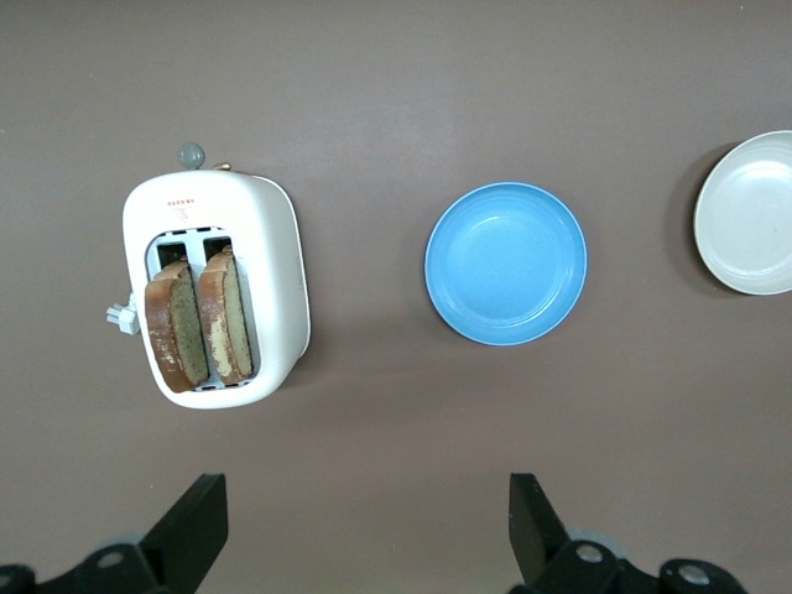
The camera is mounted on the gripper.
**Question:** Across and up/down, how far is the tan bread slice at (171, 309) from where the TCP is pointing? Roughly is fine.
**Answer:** 173 mm to the left / 37 mm up

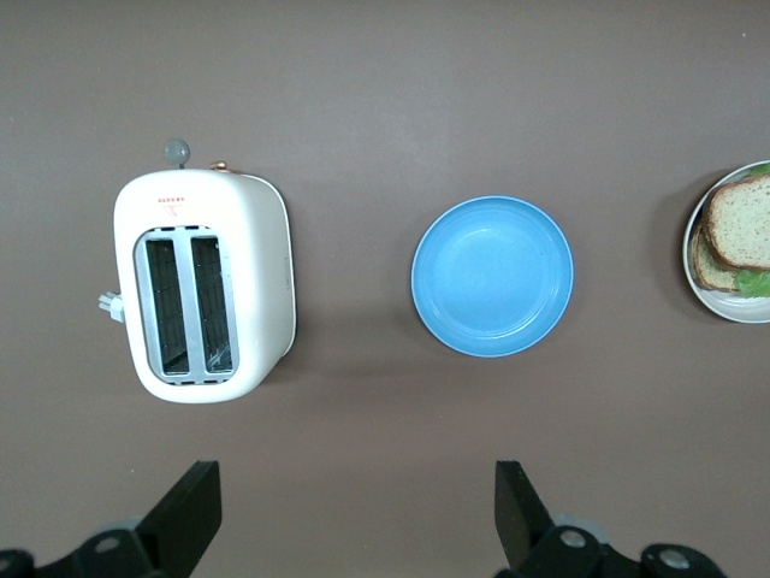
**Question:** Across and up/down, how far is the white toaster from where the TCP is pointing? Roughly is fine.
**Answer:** 166 mm to the left / 30 mm up

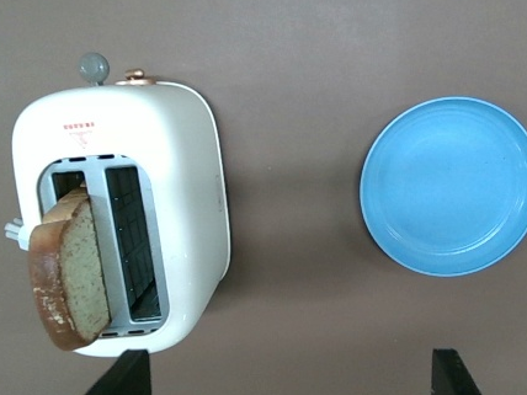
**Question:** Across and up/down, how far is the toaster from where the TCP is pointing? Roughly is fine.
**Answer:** 131 mm to the left / 72 mm up

